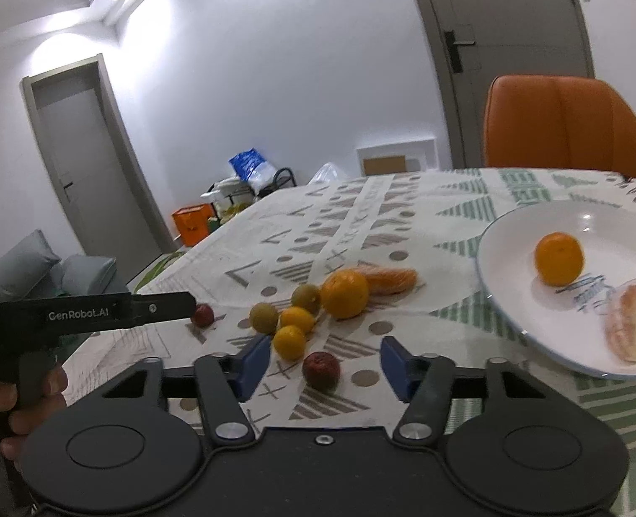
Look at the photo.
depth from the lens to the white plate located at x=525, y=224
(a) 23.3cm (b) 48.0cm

(a) 23.3cm

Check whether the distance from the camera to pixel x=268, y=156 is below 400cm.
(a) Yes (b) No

(a) Yes

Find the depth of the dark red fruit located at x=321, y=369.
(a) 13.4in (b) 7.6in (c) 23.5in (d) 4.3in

(b) 7.6in

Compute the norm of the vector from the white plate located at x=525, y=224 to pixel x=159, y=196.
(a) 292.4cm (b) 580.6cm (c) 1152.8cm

(a) 292.4cm

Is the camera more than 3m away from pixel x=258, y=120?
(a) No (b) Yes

(a) No

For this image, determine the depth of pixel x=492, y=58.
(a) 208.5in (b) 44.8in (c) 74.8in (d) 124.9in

(b) 44.8in

